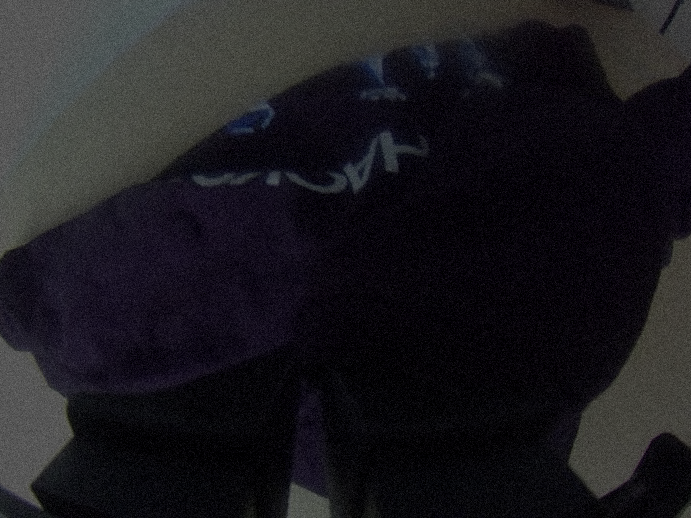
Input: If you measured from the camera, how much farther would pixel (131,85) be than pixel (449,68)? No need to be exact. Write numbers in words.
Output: nine centimetres
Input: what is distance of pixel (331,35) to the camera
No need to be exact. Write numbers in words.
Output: twenty-four centimetres
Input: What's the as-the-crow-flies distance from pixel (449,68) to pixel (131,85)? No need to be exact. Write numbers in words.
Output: thirty centimetres
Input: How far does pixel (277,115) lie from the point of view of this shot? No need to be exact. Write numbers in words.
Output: sixteen centimetres
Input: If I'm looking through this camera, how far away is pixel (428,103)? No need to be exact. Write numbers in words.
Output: sixteen centimetres
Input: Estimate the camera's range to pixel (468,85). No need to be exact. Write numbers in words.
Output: sixteen centimetres
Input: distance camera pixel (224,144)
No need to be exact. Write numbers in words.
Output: seventeen centimetres
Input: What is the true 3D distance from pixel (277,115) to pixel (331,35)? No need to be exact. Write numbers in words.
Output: fourteen centimetres
